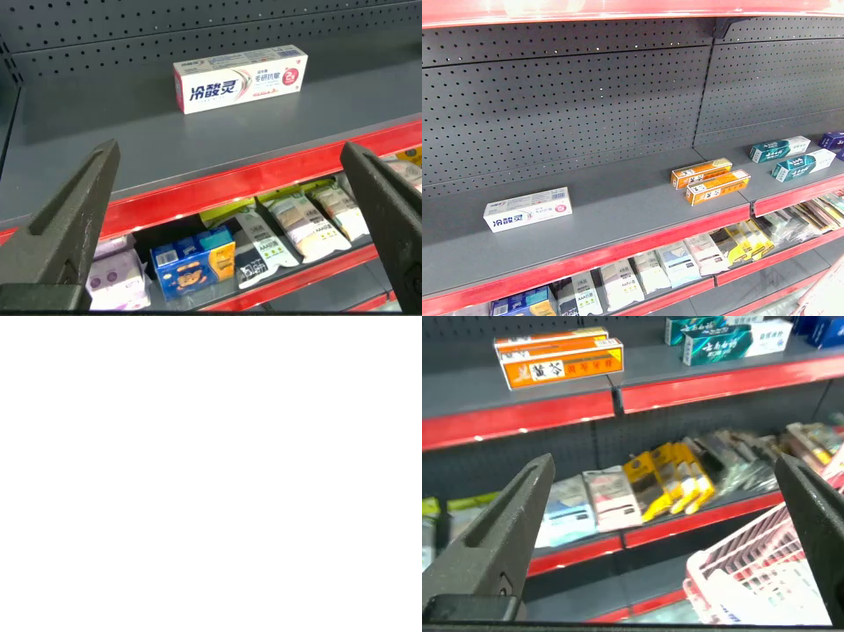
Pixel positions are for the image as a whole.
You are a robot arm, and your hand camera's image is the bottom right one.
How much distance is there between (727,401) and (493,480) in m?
0.744

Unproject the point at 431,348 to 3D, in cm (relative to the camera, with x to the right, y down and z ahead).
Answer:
(-41.7, -26.1, 60.5)

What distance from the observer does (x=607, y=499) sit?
0.785 metres

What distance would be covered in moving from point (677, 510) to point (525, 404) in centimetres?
48.7

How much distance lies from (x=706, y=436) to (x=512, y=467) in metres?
0.608

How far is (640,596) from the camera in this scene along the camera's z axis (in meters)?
1.029

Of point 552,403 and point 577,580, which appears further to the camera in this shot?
point 577,580

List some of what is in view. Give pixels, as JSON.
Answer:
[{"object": "pink wire cart", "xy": [774, 571]}]

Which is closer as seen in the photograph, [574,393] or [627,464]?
[574,393]

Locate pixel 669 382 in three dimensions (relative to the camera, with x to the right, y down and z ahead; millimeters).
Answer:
(60, -152, 478)

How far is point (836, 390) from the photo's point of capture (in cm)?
102.6

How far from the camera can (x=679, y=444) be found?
0.902 m

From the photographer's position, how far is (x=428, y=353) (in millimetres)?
582

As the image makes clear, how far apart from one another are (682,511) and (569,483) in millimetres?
330

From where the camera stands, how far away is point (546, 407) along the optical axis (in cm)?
44.3

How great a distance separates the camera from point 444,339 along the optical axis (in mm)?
614

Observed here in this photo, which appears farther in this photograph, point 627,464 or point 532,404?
point 627,464

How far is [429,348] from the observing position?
0.601m
